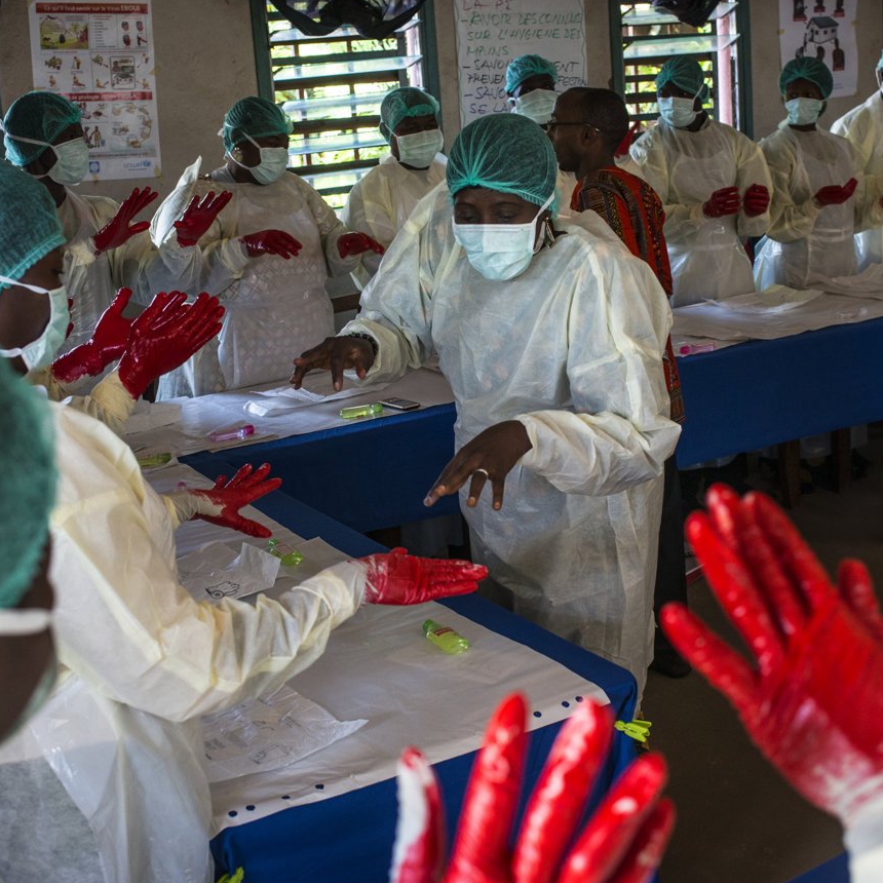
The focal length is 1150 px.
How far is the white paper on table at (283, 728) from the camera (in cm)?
168.5
